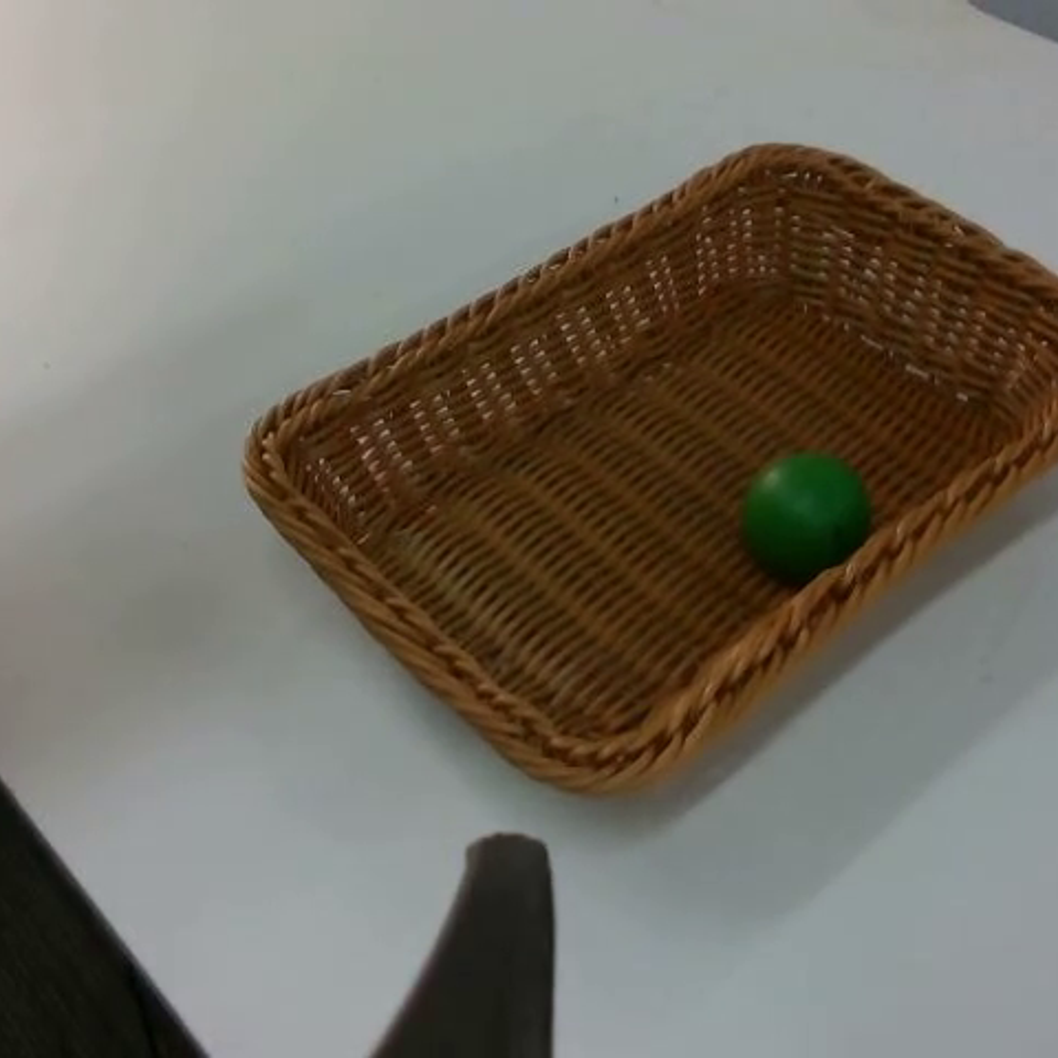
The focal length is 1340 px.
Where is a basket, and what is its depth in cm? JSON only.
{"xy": [514, 486], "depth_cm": 52.7}
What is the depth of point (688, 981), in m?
0.401
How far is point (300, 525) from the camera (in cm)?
44.8
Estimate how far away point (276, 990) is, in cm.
40.2
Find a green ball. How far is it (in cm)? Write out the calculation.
Pixel: (810, 505)
Edges: (758, 562), (851, 468)
Apparent span = sqrt((851 - 758)^2 + (562 - 468)^2) = 132 px
Physical span ≈ 4.6 cm
Distance = focal length * physical span / apparent span = 1340 * 4.6 / 132 = 46.7 cm
